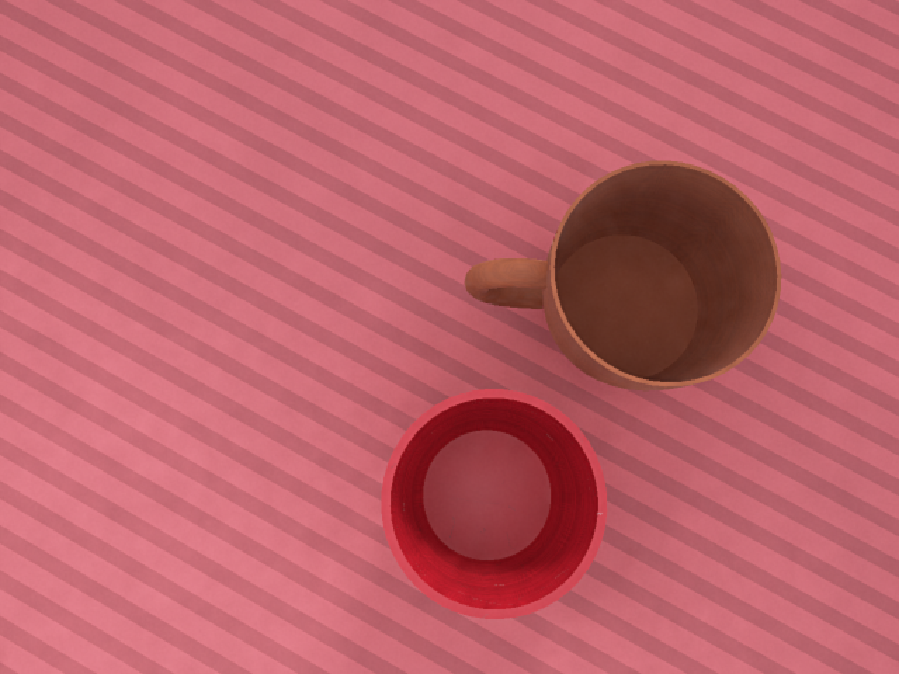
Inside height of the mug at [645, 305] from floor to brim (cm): 6 cm
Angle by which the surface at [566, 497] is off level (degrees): 72°
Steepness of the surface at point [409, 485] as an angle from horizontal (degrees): 73°
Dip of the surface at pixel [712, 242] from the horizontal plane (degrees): 83°
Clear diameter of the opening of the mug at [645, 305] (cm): 7 cm
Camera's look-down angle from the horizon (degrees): 82°
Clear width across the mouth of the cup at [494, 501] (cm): 7 cm
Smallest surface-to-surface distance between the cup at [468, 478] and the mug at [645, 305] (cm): 2 cm
